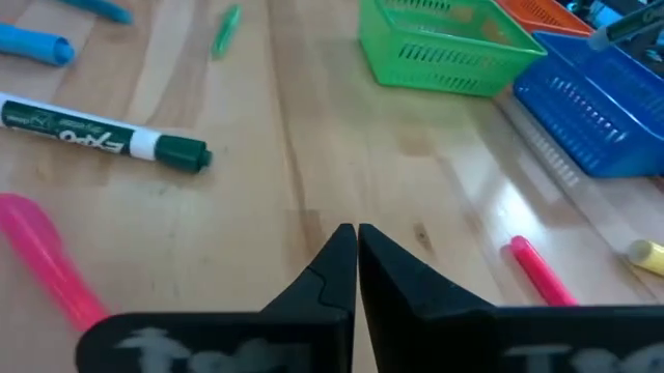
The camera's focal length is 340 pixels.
To tow the dark green cap near x=183, y=153 toward the nearer side edge of the picture, do you pull it right?
No.
Would the centre of the photo get closer to the blue bin near x=591, y=93 if the blue bin near x=591, y=93 were nudged slightly rightward?
No.
